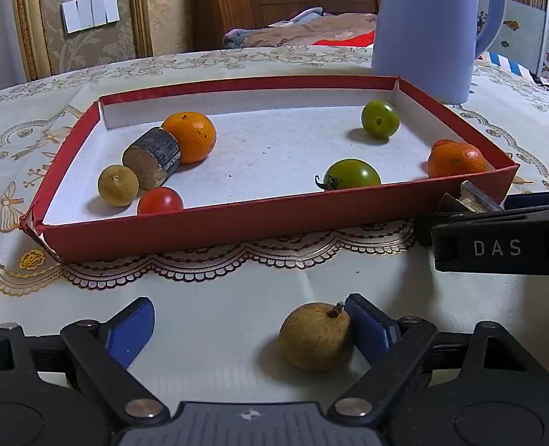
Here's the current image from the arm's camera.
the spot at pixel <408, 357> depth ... 7.9 centimeters.
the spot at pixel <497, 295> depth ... 16.8 centimeters.
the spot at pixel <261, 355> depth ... 14.5 centimeters.
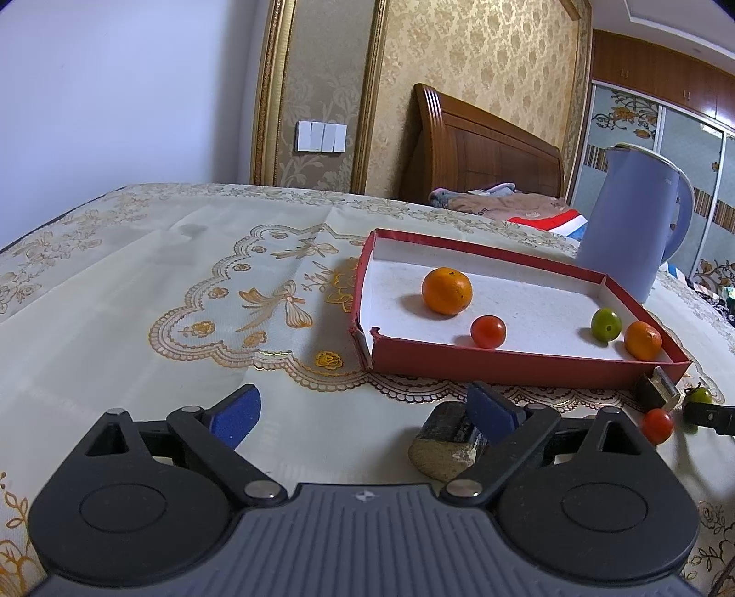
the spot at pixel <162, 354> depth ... 19.8 centimeters.
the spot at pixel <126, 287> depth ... 25.8 centimeters.
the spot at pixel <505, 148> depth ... 153.2 centimeters.
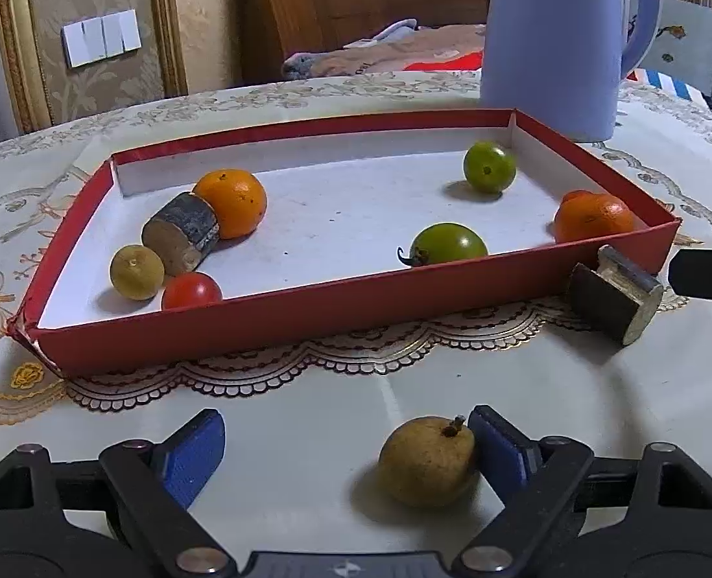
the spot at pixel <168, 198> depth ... 31.4 centimeters.
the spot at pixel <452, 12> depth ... 186.9 centimeters.
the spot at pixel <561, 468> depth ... 8.5 centimeters.
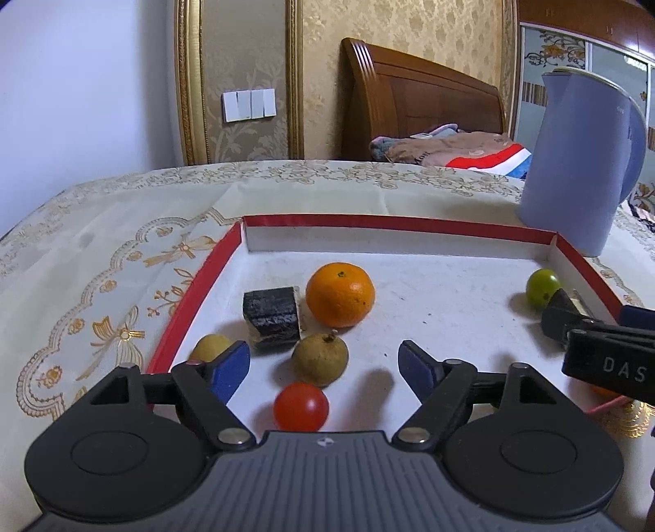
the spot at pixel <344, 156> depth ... 115.7 centimeters.
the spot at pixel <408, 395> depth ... 15.3 centimeters.
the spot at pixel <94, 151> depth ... 60.6 centimeters.
